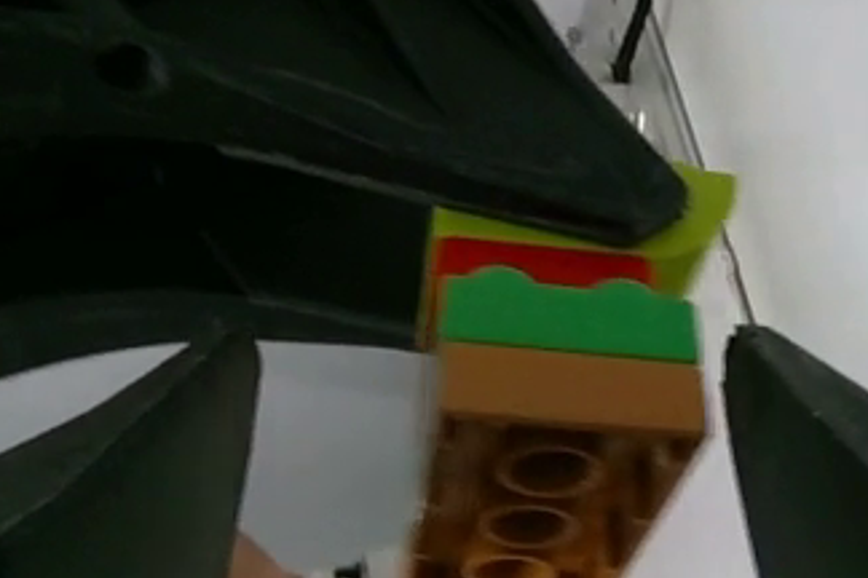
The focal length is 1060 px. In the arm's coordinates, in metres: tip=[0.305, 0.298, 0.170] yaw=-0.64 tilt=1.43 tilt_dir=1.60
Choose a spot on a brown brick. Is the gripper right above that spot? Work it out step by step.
Brown brick: at (550, 472)
Spot straight below the gripper: (490, 342)
Offset right in the picture ≈ 0.024 m
Offset up in the picture ≈ -0.013 m
Picture right, in the arm's axes = (cos(yaw), sin(yaw)) = (cos(-0.64), sin(-0.64)) = (0.802, -0.597)
Picture up, in the arm's axes = (-sin(yaw), cos(yaw)) = (0.597, 0.802)
Move = offset right · picture right + offset up · picture up = 0.024 · (0.802, -0.597) + (-0.013) · (0.597, 0.802) = (0.011, -0.025) m
Target = tip + move = (0.305, 0.298) + (0.011, -0.025) = (0.316, 0.273) m
Distance to move = √(0.011² + (-0.025)²) = 0.027 m
Lined up (within 0.02 m)? 0.027 ≥ 0.02, so no
